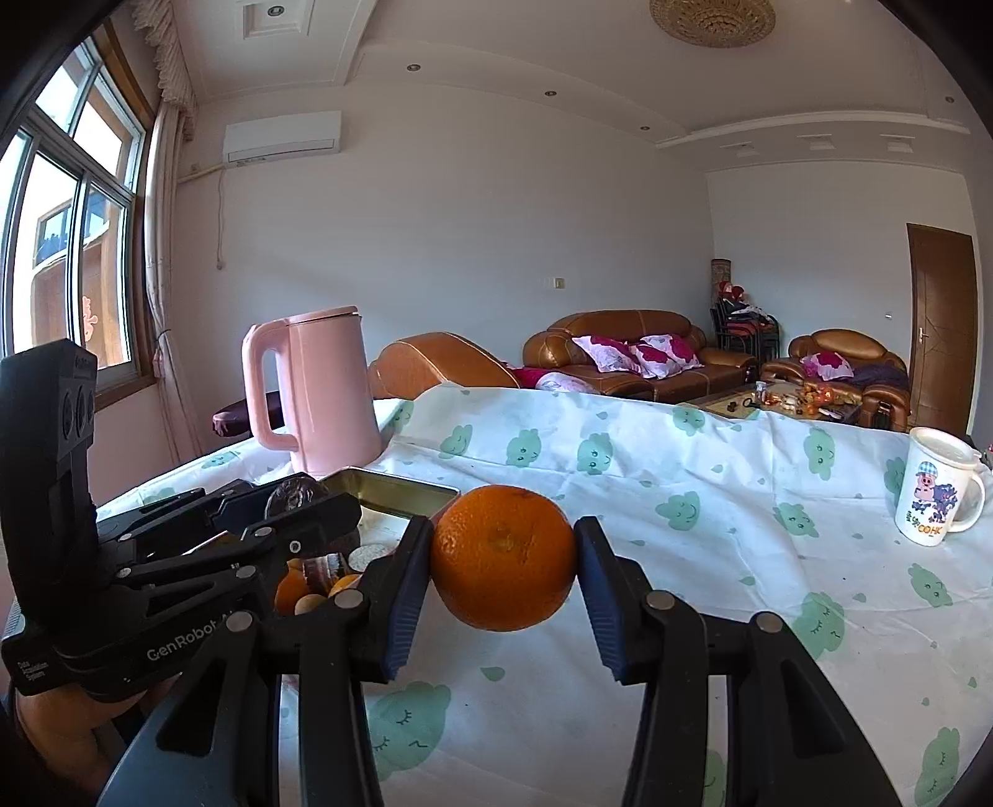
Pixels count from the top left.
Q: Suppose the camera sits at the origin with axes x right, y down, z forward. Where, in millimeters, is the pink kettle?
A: -226, -41, 453
